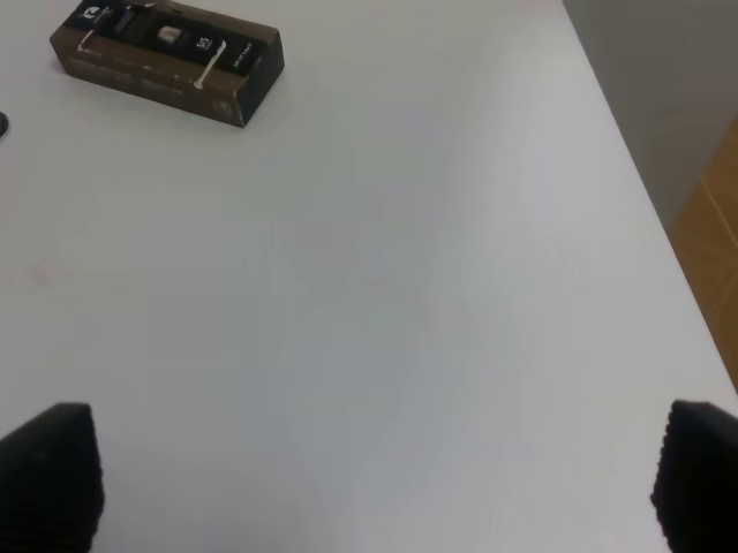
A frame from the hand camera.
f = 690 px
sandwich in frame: False.
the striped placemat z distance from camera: No striped placemat in view.
camera proximity pixel (631, 101) vs pixel (557, 517): Pixel (557, 517).
pixel (571, 36) depth from viewpoint: 53.6 centimetres.
brown box in view: True.
